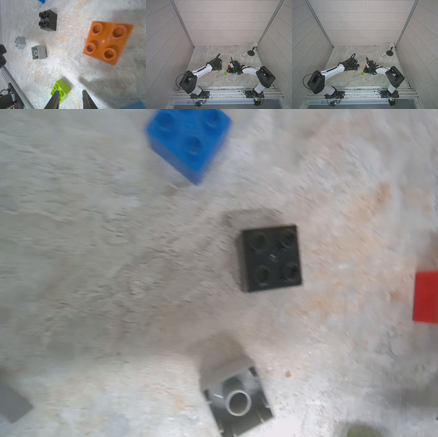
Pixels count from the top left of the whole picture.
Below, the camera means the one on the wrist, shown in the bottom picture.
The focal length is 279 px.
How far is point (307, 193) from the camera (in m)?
0.165
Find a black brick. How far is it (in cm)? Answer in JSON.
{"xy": [271, 259], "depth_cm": 14.5}
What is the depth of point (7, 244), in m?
0.136
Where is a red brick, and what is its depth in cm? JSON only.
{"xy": [426, 299], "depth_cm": 17.3}
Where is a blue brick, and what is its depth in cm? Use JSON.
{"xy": [188, 127], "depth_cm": 13.5}
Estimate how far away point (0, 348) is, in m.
0.138
